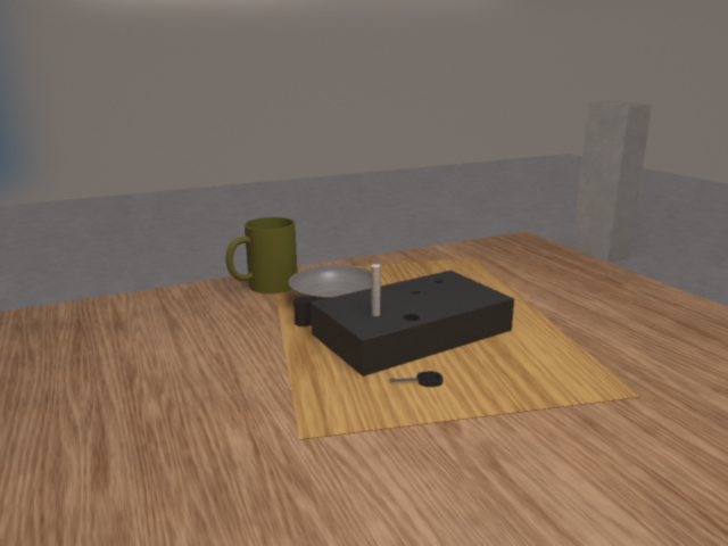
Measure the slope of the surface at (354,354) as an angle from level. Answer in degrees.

90 degrees

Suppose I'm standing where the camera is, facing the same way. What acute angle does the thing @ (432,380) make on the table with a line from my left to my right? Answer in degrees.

6 degrees

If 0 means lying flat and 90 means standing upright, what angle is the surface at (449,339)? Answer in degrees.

90 degrees

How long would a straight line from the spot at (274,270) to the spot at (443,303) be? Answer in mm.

266 millimetres

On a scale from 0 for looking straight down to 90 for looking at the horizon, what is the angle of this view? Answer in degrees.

70 degrees

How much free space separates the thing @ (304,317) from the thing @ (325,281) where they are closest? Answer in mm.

5 millimetres

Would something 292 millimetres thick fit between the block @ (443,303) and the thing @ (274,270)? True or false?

False

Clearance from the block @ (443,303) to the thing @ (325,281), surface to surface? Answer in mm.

15 millimetres

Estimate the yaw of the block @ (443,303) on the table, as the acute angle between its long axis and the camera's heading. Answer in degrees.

59 degrees

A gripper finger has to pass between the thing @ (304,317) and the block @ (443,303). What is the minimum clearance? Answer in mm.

23 millimetres

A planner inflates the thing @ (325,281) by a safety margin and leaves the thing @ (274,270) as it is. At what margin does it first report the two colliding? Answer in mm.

18 millimetres

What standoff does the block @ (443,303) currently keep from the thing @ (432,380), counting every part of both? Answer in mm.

23 millimetres

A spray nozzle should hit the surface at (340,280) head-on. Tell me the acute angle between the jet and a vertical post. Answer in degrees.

41 degrees

